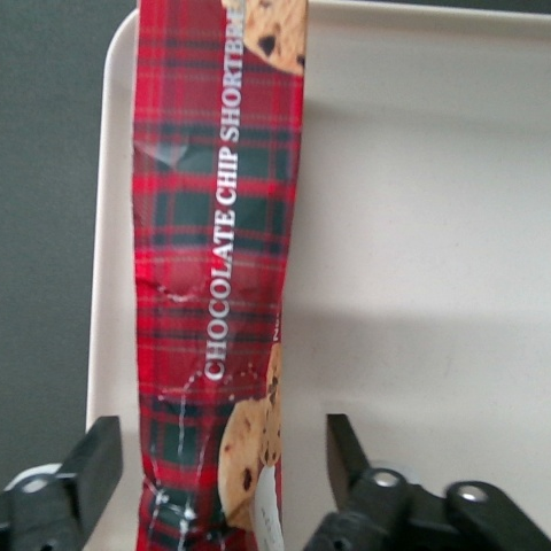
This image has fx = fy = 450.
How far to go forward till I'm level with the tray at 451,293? 2.5 cm
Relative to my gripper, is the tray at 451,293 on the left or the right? Right
